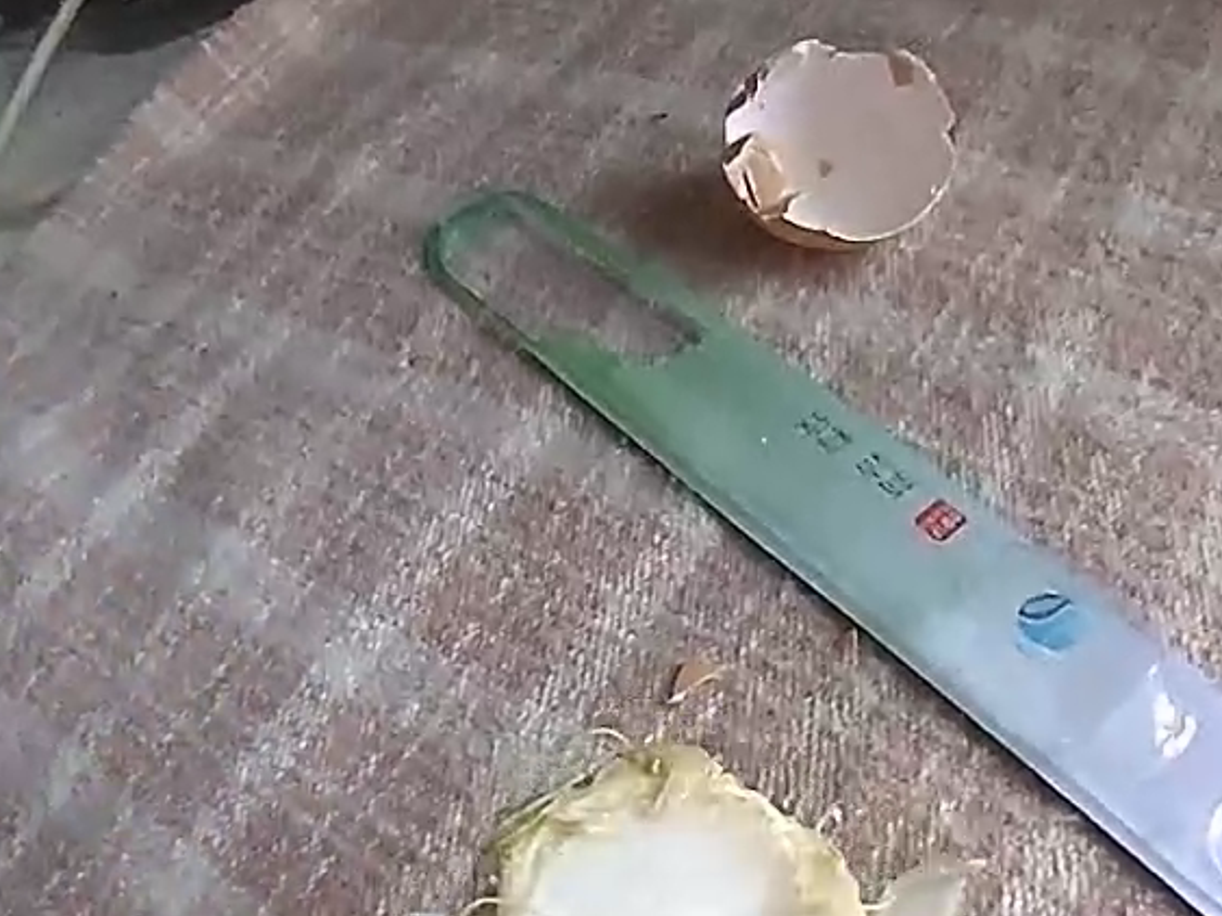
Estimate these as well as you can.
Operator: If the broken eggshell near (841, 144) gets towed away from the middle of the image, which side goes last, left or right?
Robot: left
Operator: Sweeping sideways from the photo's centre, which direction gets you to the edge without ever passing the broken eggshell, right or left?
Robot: left
